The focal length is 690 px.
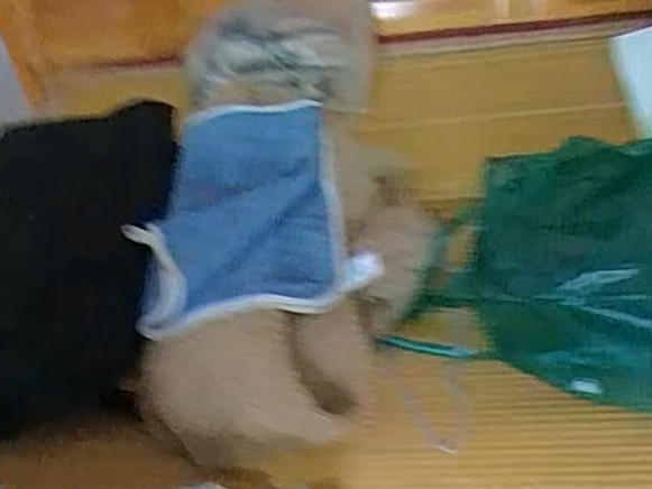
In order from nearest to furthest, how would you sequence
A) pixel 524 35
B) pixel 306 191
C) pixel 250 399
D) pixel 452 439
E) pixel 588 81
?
pixel 250 399 < pixel 452 439 < pixel 306 191 < pixel 588 81 < pixel 524 35

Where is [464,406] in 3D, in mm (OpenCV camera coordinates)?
(128, 150, 638)

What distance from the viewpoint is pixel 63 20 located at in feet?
4.023

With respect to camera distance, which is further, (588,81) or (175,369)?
(588,81)

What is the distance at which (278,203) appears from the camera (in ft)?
2.310

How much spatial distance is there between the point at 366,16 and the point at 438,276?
0.593 meters

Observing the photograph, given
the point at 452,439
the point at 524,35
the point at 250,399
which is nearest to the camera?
the point at 250,399

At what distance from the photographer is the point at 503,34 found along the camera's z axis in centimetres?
114.8

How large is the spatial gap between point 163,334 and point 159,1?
73.3cm

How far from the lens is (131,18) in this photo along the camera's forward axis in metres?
1.176

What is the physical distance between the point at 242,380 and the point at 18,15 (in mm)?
993

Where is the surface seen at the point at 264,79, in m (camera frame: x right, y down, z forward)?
(-0.089, -0.239, 0.989)

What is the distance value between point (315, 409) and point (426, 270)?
203mm

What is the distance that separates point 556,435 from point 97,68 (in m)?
0.982

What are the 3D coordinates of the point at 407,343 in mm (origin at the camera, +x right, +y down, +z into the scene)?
(82, 99, 686)

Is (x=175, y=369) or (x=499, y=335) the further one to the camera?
(x=499, y=335)

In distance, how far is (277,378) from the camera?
0.549m

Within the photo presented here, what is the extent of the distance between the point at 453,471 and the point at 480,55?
28.93 inches

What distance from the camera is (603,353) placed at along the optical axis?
0.611 meters

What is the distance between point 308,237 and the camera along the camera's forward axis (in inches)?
26.34

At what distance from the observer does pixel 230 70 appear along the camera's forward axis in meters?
0.991

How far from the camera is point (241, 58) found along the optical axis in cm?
98.2
